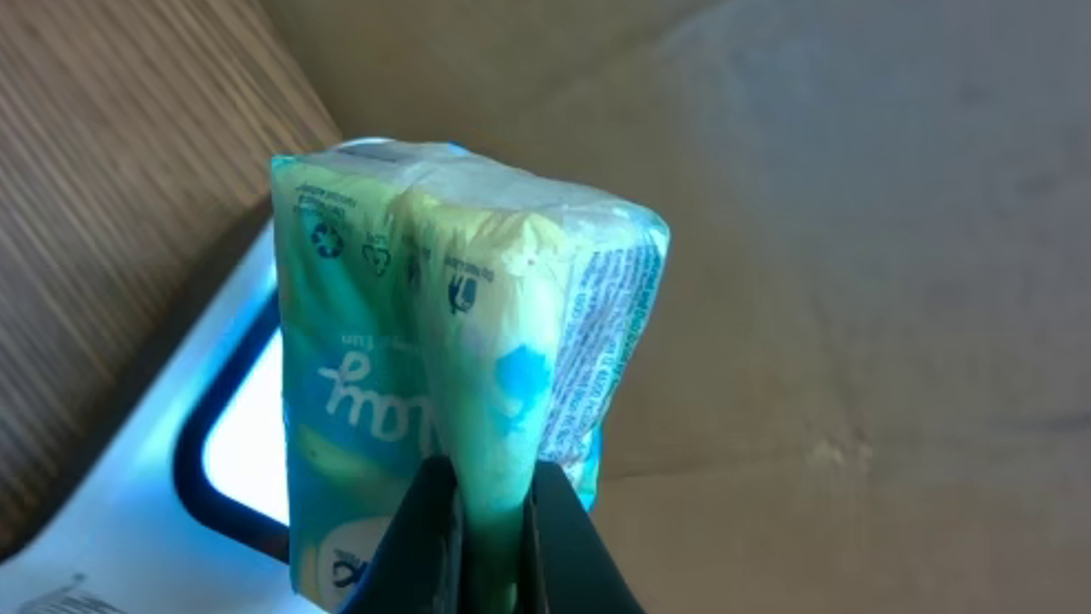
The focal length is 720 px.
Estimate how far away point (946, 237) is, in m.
0.189
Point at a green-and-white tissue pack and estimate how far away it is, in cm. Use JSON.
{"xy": [471, 270], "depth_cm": 7.9}
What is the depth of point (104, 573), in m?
0.133
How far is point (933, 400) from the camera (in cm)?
20.9
